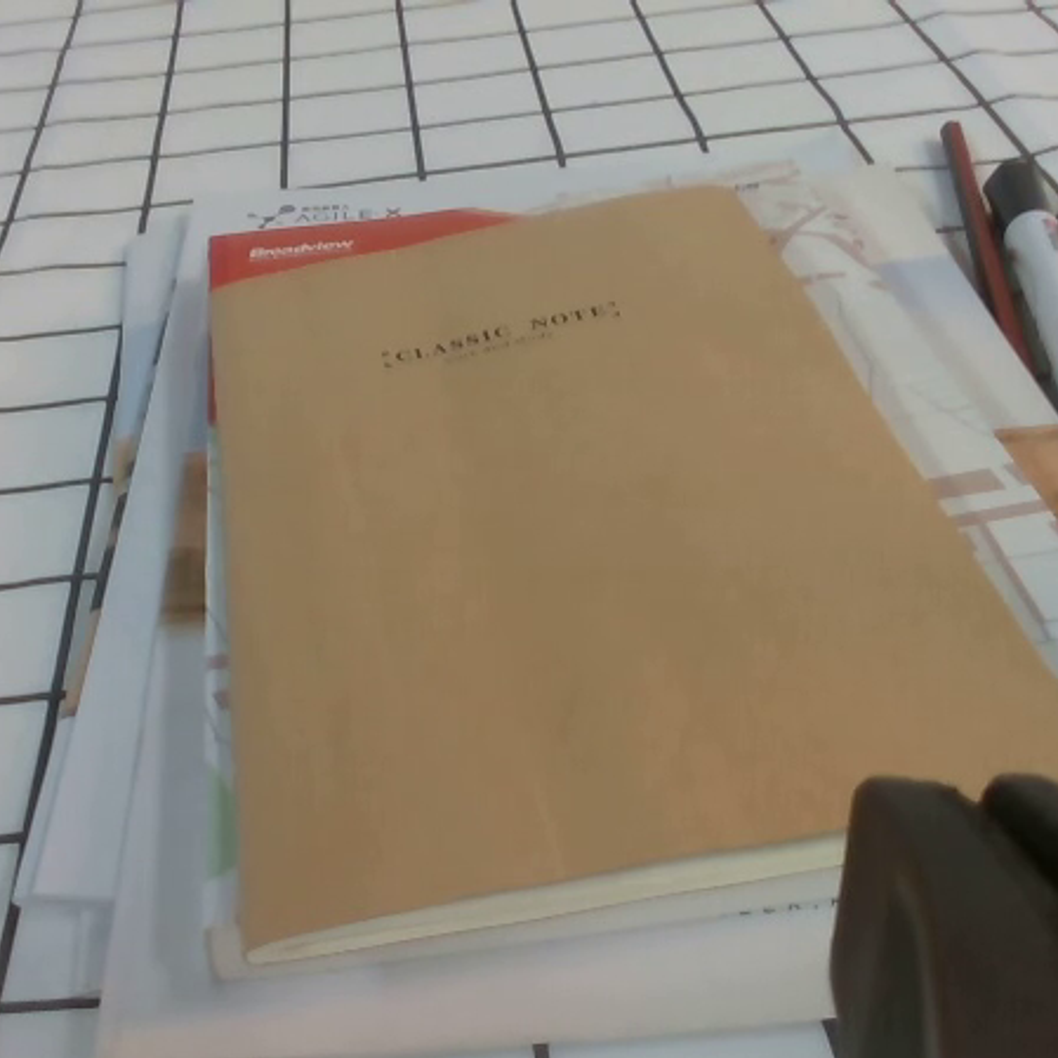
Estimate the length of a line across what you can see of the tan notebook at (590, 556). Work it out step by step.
Real size ≈ 14.0 cm
Opposite edges: (228, 600), (944, 514)
Size in pixels = sqrt((944 - 228)^2 + (600 - 514)^2) = 721 px
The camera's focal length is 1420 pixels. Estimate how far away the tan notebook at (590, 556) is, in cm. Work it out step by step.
Distance = focal length * real size / size in pixels = 1420 * 14.0 / 721 = 27.6 cm
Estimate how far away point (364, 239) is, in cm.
39.9
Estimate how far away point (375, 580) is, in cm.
28.2
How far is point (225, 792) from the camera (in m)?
0.25
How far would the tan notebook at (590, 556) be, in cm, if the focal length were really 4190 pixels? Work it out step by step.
Distance = focal length * real size / size in pixels = 4190 * 14.0 / 721 = 81.4 cm
